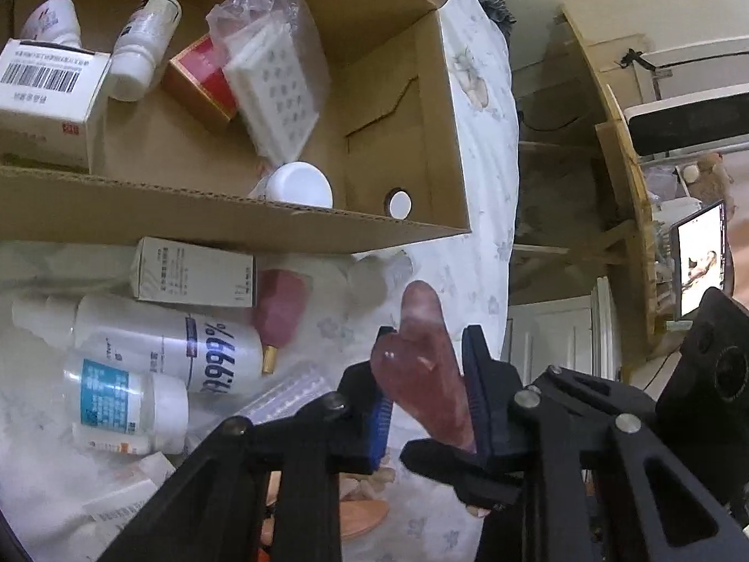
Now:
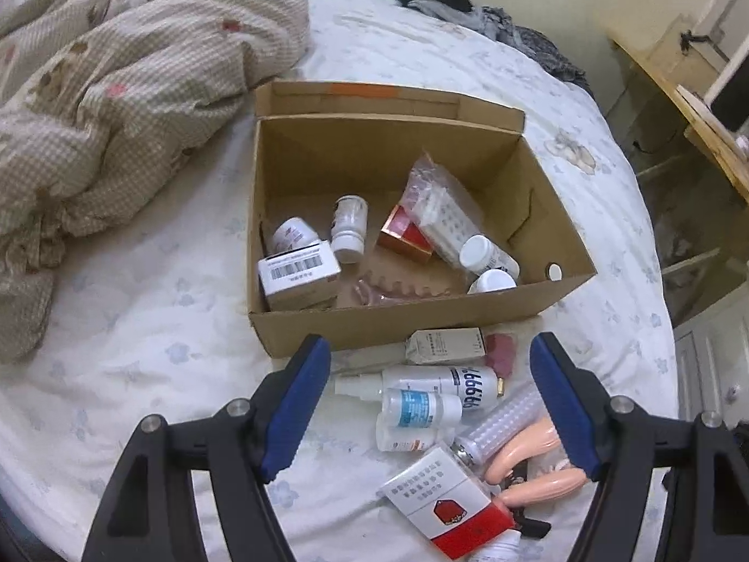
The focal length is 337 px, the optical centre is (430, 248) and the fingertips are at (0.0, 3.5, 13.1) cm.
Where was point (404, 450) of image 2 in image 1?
[110, 450]
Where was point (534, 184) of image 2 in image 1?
[421, 74]
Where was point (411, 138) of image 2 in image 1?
out of view
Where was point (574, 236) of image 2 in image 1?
[458, 167]
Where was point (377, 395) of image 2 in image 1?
[67, 347]
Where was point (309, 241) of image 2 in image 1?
[57, 36]
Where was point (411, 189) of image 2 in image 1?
[237, 0]
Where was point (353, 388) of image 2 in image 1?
[37, 322]
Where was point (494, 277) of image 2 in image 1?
[298, 181]
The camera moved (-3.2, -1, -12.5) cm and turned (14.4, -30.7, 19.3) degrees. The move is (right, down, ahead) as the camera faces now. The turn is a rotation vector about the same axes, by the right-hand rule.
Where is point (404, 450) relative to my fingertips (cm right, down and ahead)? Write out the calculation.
Same point in image 1: (110, 450)
Lens distortion: too large to triangulate
Depth ~ 21.9 cm
Right of the camera ~ -1.9 cm
Down from the camera ~ 15.1 cm
Offset = (right, down, depth) - fingertips = (-1.9, 15.1, 21.9) - (0.0, 3.5, 13.1) = (-1.9, 11.6, 8.8) cm
Between the fingers? no
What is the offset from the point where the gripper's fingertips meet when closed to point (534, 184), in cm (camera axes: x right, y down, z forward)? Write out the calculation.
Same point in image 1: (421, 74)
Lens distortion: too large to triangulate
Depth ~ 34.7 cm
Right of the camera ~ 11.2 cm
Down from the camera ~ -6.9 cm
Offset = (right, down, depth) - fingertips = (11.2, -6.9, 34.7) - (0.0, 3.5, 13.1) = (11.2, -10.4, 21.6) cm
Between the fingers? no
